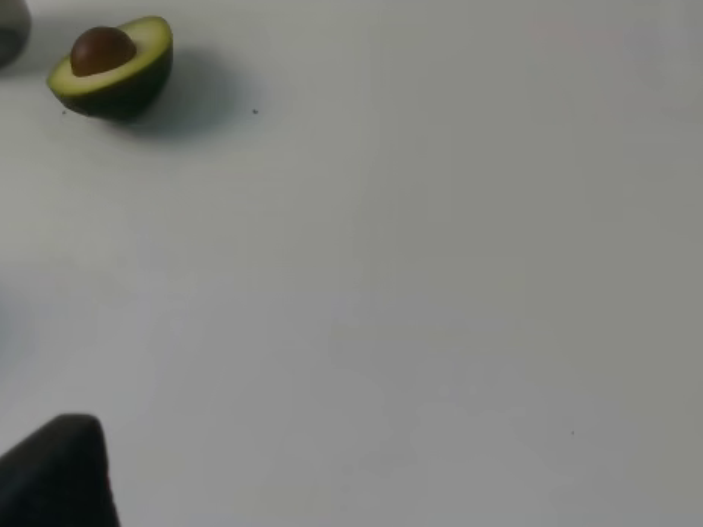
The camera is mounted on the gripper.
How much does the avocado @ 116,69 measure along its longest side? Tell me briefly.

Maybe 6.6 centimeters.

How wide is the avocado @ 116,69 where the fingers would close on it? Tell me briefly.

4.7 centimeters, roughly.

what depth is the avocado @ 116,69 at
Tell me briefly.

Roughly 45.7 centimeters from the viewpoint.

